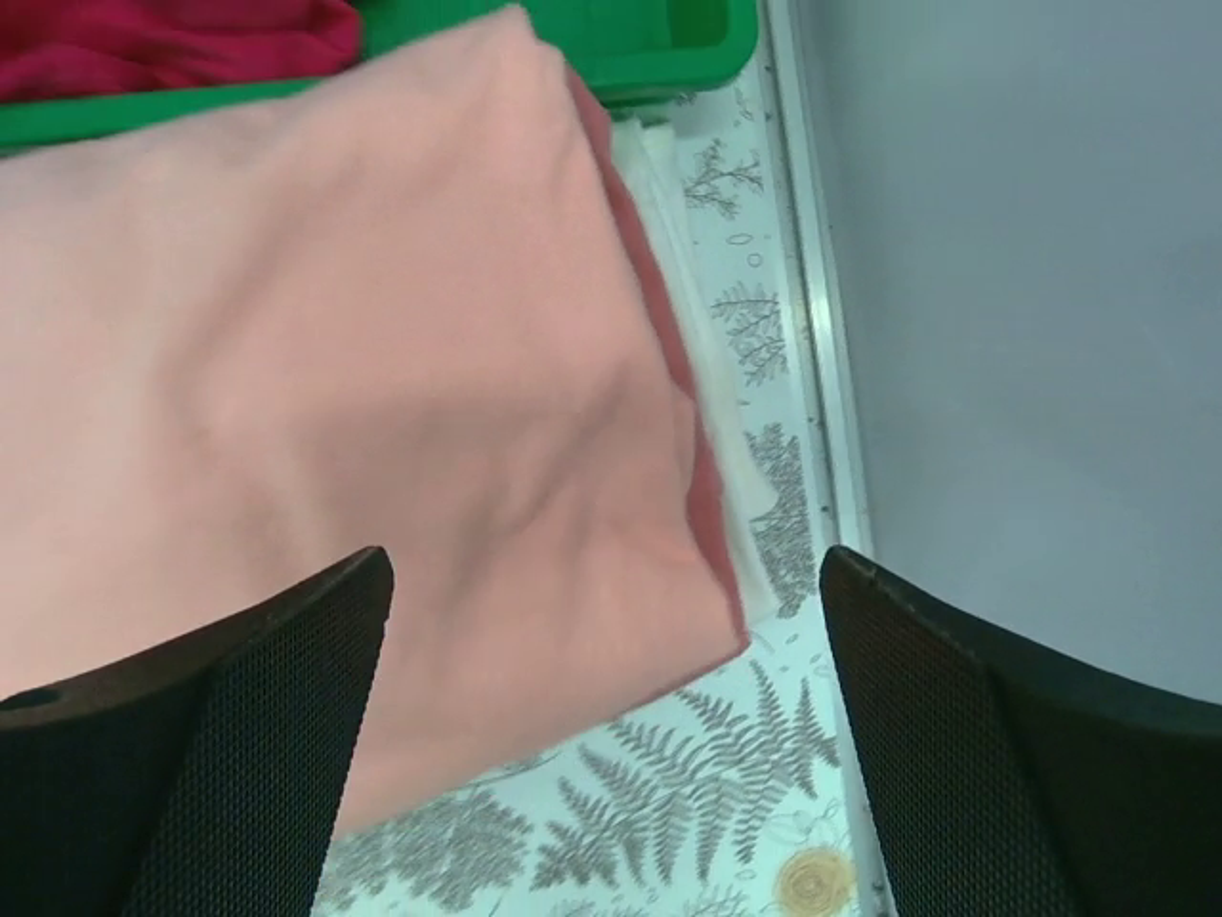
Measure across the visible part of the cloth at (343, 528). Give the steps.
True size ≈ 22.3 cm
Endpoints: (218, 112), (425, 798)
Size in pixels = √((425 − 218)² + (798 − 112)²) = 717 px
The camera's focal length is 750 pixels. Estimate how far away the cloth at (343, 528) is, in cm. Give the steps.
Depth = focal length × true size ÷ size in pixels = 750 × 22.3 ÷ 717 = 23.3 cm
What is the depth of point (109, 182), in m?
0.22
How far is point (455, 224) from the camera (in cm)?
23.5
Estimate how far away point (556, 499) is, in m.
0.25
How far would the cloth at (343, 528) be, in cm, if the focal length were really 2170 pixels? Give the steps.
Depth = focal length × true size ÷ size in pixels = 2170 × 22.3 ÷ 717 = 67.5 cm
